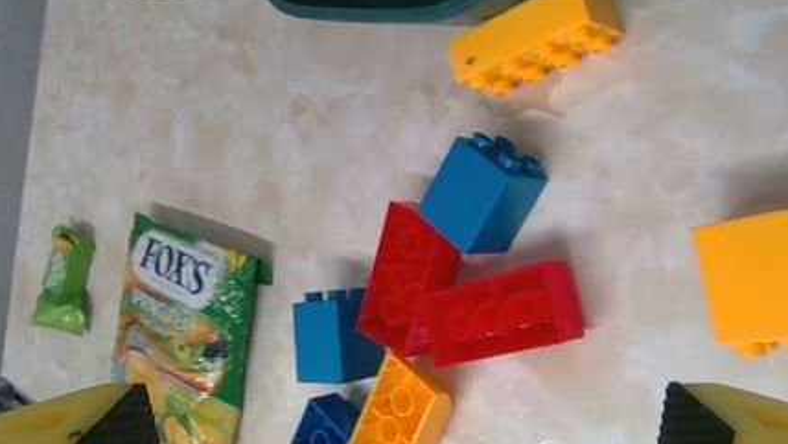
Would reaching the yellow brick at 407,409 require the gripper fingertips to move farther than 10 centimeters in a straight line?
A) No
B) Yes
B
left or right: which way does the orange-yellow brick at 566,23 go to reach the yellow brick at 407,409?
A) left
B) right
A
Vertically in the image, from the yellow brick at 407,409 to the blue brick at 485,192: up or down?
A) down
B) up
B
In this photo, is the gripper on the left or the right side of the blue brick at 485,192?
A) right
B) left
B
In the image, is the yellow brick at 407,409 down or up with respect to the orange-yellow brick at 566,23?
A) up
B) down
B
